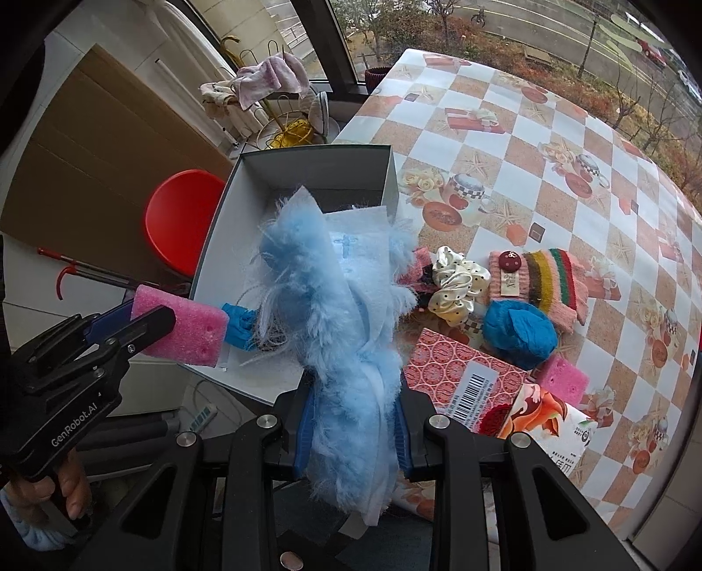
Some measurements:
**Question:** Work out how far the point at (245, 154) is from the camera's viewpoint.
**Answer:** About 302 mm from the camera.

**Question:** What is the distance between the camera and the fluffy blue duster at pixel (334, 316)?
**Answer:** Roughly 90 mm from the viewpoint.

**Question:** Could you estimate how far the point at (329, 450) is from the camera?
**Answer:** Depth: 84 mm.

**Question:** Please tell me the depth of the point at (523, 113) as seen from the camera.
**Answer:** Roughly 313 mm.

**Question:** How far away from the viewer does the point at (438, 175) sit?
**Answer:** Around 336 mm.

